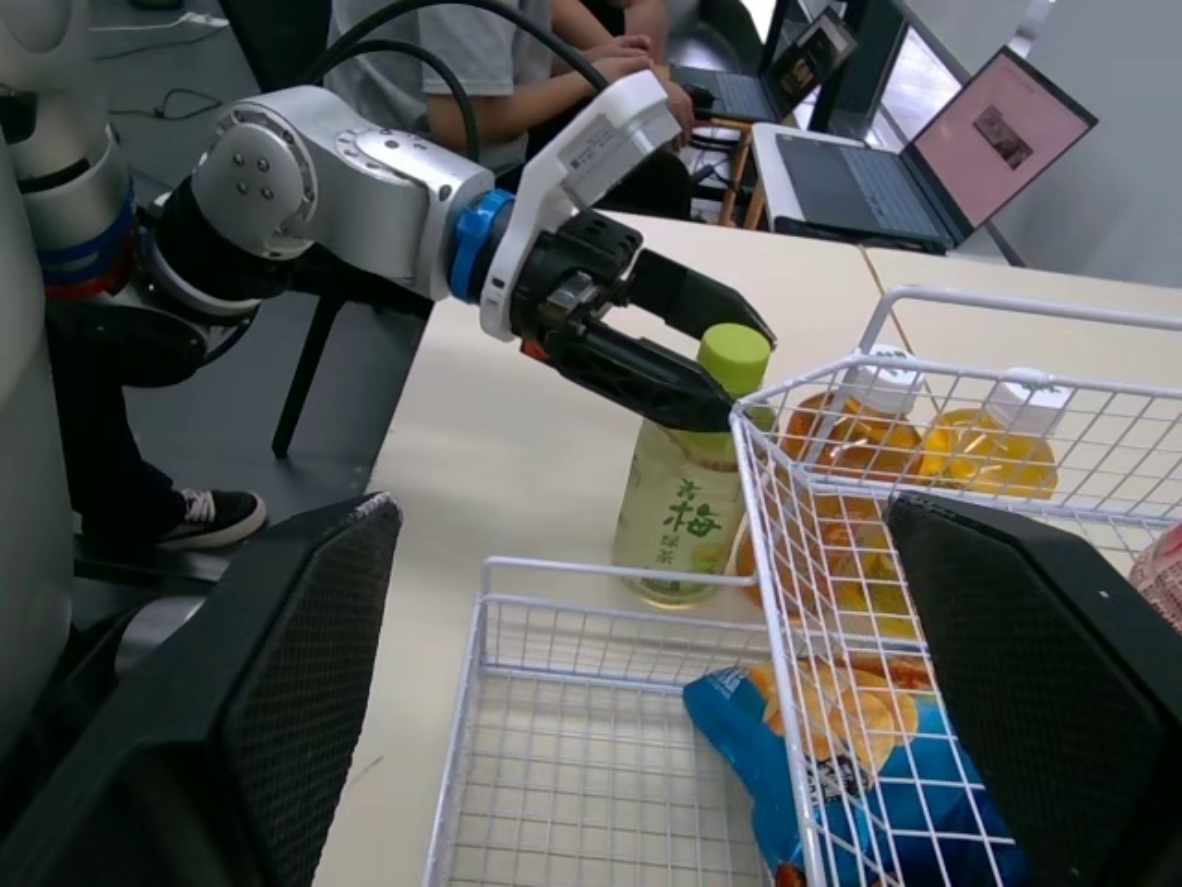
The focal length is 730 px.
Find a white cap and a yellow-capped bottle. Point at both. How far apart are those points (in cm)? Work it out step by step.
White cap: pixel (1027, 405), depth ≈ 31.3 cm
Yellow-capped bottle: pixel (994, 451), depth ≈ 32.6 cm
Difference across the image ≈ 2.2 cm
Depth difference = 32.6 - 31.3 = 1.3 cm
Straight-line distance = √(difference across the image² + depth difference²) = √(2.2² + 1.3²) = 2.6 cm
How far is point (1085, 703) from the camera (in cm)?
6.5
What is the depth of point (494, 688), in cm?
34.9
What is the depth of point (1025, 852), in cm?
7.3
